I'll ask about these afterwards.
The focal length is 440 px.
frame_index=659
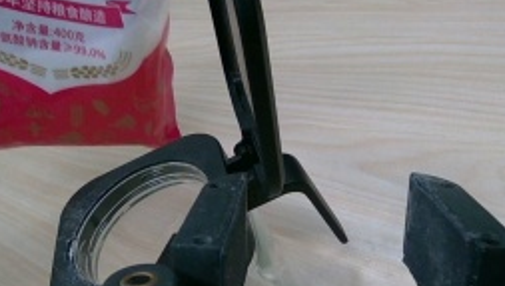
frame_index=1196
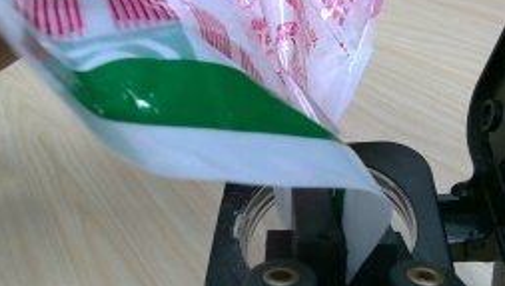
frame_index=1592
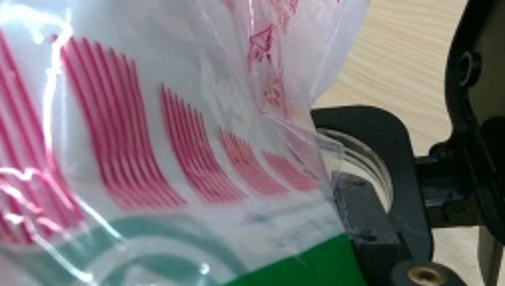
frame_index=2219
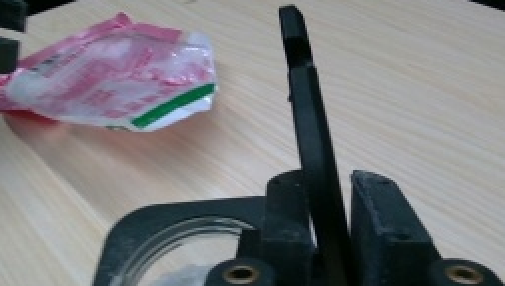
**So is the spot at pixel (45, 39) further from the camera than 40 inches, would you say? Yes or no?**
No.

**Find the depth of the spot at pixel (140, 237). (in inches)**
6.4 inches.

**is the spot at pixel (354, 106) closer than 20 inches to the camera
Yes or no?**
Yes.

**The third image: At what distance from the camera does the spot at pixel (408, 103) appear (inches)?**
10.5 inches.

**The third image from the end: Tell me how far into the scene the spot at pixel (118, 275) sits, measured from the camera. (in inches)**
9.4 inches.

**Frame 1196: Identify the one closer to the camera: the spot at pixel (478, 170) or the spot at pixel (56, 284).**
The spot at pixel (478, 170).

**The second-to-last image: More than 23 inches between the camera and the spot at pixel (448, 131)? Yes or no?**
No.

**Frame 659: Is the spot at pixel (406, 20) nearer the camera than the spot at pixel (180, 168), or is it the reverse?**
The spot at pixel (180, 168).

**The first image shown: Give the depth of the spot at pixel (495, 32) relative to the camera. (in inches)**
11.5 inches.

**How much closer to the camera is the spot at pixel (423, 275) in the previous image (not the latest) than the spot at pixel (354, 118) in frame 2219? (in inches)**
10.6 inches.

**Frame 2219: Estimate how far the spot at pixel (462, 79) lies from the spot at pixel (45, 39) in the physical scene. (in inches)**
16.5 inches.

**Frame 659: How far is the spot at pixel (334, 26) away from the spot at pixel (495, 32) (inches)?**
5.2 inches.

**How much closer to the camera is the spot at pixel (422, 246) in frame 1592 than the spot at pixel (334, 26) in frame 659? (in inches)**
11.3 inches.

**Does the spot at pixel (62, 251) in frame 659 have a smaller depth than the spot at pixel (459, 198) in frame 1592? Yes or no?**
No.

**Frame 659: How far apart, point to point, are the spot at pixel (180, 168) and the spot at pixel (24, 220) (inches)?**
8.5 inches.

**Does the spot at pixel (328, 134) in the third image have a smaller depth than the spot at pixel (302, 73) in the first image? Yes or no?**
Yes.

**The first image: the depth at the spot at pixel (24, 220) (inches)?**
13.3 inches.

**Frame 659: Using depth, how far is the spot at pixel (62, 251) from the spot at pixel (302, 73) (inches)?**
9.0 inches.

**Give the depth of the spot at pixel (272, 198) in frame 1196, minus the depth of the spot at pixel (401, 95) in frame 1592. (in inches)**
-4.5 inches.

